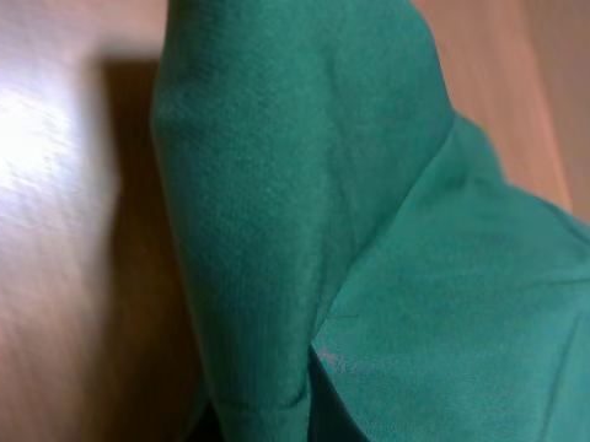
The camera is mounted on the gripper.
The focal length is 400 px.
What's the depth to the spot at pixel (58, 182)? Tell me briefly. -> The spot at pixel (58, 182) sits 13.0 cm from the camera.
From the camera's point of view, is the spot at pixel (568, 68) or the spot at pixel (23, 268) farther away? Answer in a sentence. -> Of the spot at pixel (23, 268) and the spot at pixel (568, 68), the one with the larger depth is the spot at pixel (568, 68).
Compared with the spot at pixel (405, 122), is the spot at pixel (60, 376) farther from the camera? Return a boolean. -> false
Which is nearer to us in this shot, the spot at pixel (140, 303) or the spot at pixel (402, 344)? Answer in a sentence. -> Between the spot at pixel (140, 303) and the spot at pixel (402, 344), the one closer to the camera is the spot at pixel (140, 303).
